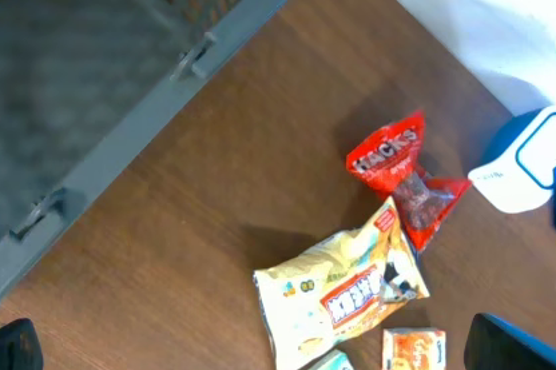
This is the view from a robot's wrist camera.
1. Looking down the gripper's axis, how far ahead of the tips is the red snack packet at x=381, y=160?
0.403 metres
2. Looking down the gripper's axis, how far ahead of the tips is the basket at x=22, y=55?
0.367 metres
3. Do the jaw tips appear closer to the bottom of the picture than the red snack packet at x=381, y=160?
yes
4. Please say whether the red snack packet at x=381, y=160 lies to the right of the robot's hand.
yes
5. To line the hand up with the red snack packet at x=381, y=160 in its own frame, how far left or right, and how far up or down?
0.146 metres right / 0.124 metres down
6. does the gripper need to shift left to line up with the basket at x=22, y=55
yes
